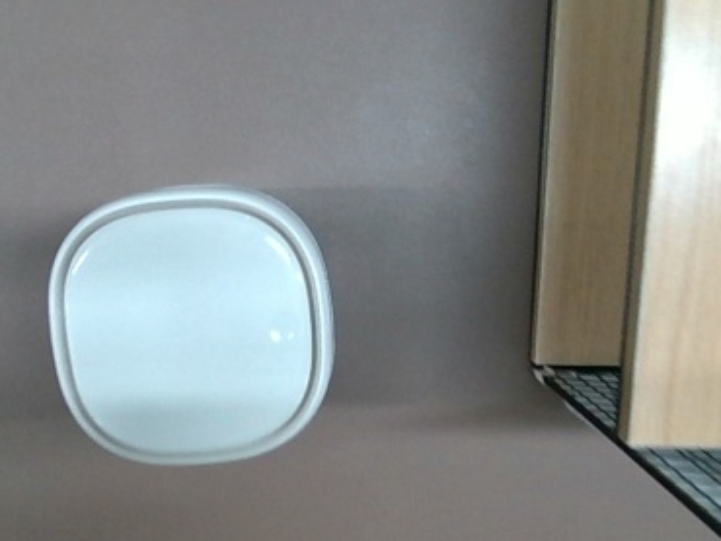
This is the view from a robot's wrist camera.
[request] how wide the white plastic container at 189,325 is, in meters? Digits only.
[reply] 0.130
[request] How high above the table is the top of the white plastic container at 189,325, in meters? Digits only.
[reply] 0.138
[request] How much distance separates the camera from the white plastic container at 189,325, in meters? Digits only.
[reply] 0.350
